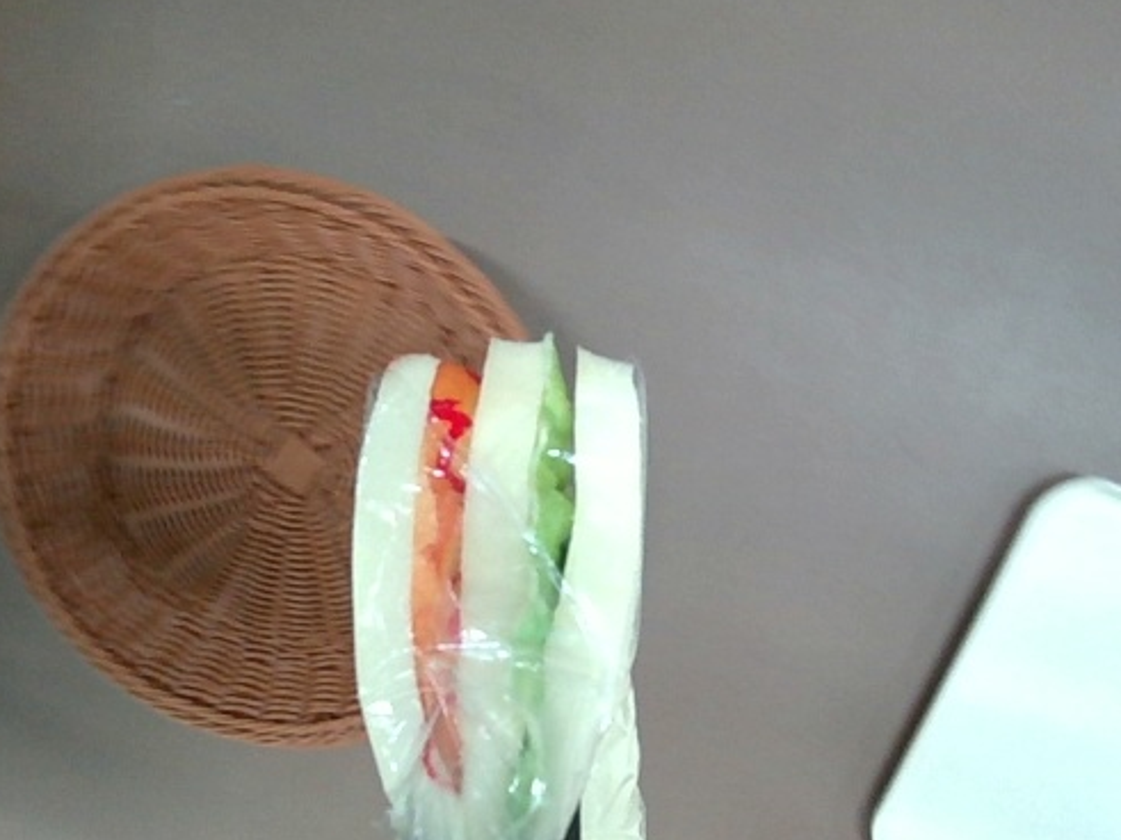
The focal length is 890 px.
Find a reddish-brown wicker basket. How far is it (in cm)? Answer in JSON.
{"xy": [190, 354], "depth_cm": 46.9}
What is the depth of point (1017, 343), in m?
0.474
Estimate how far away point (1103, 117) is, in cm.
44.6
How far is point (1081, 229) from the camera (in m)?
0.460
